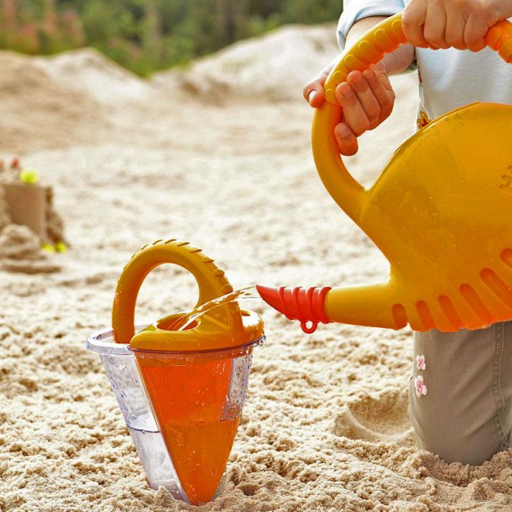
### Give the depth of point [373, 91] relative to the camera.
95.2 cm

### Give the depth of the funnel handle @ [151, 261] relative to the camera.
94.5 cm

### Give the depth of the funnel toy @ [183, 375] relative to the camera.
89.3 cm

### Give the depth of the red sprinkler nozzle @ [297, 304] relative to the camera.
90.5 cm

### Give the depth of the watering can spout @ [338, 306] relative to the camera.
89.7 cm

### Give the depth of point [500, 354] relative to the camera.
106.3 cm

### camera to point [221, 354] distance pls
89.5 cm

### Q: distance between the funnel handle @ [151, 261] and the watering can spout @ [338, 306]?
17.0 cm

